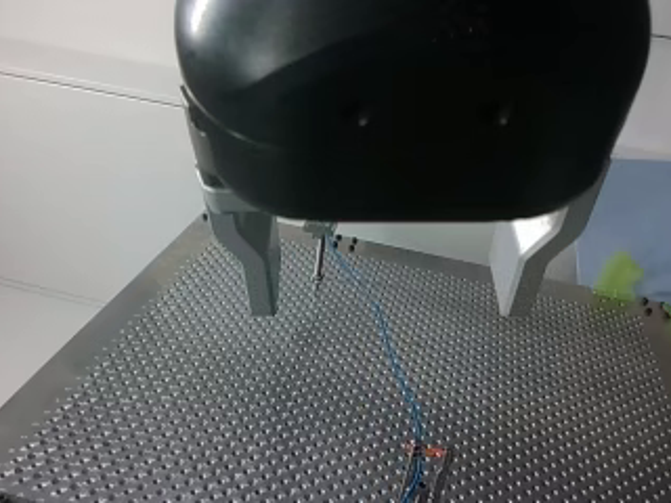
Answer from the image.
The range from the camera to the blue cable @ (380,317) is 936 millimetres.
